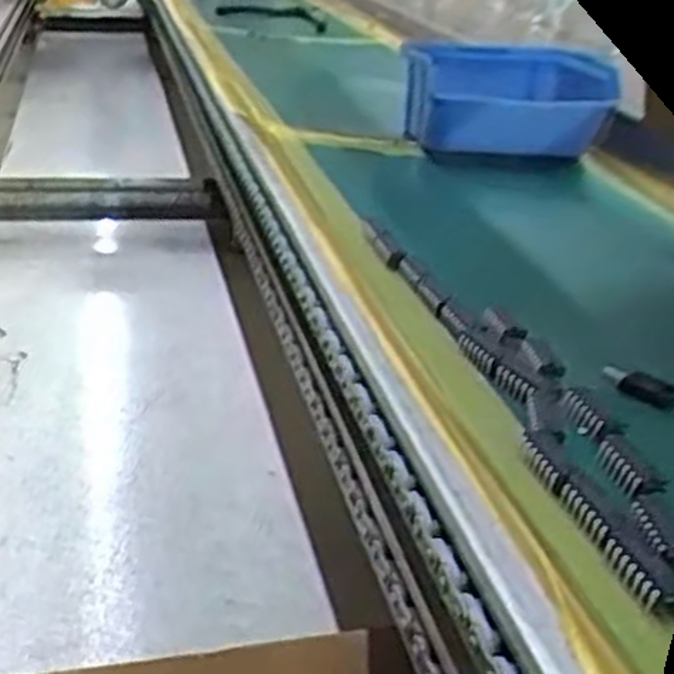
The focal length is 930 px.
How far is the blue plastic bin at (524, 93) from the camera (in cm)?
51.8
